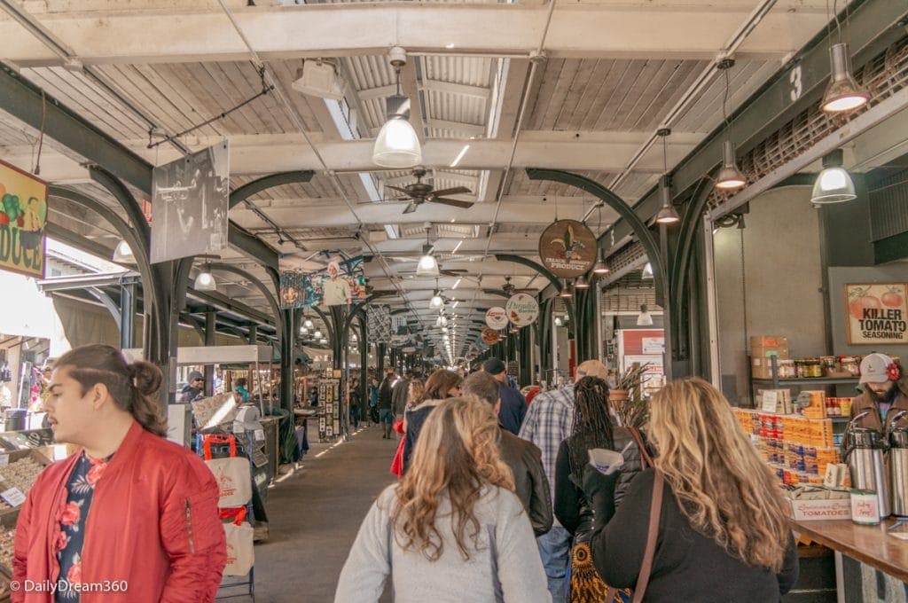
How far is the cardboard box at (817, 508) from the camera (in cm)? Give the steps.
Opposite edges: (792, 510), (850, 509)
Actual span: about 30.8 cm
Span in the image = sqrt((850 - 792)^2 + (510 - 509)^2) = 58 px
Focal length: about 690 px
Distance from the camera = focal length * actual span / span in the image = 690 * 30.8 / 58 = 366.4 cm
